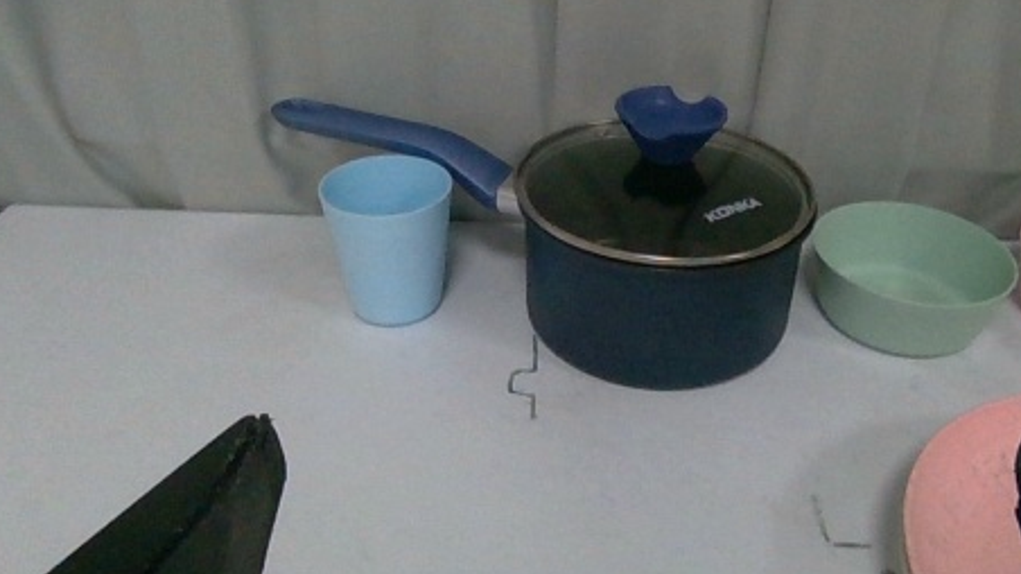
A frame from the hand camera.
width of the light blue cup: 6 cm.
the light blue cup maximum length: 10 cm.
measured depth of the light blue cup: 52 cm.
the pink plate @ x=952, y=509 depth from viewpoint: 41 cm.
